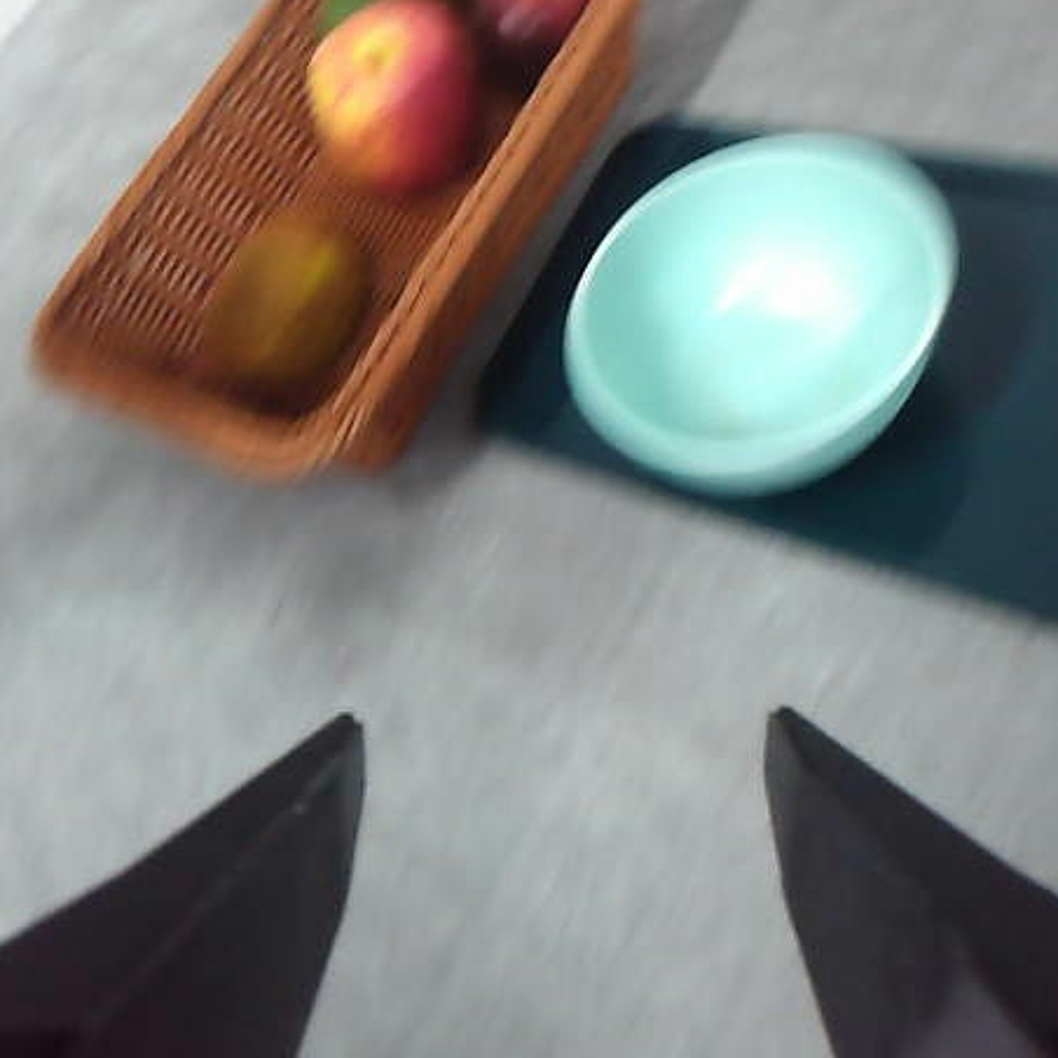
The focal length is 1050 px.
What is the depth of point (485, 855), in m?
0.345
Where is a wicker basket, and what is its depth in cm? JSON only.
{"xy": [473, 286], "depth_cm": 42.9}
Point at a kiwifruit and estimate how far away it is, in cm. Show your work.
Location: (289, 296)
Edges: (245, 383), (333, 226)
Size in pixels = √((333 - 245)² + (383 - 226)²) = 180 px
Physical size ≈ 7.6 cm
Depth = focal length × physical size / size in pixels = 1050 × 7.6 / 180 = 44.3 cm
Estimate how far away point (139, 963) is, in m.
0.074
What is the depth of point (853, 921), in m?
0.093
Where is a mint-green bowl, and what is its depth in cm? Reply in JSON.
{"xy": [761, 312], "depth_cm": 39.0}
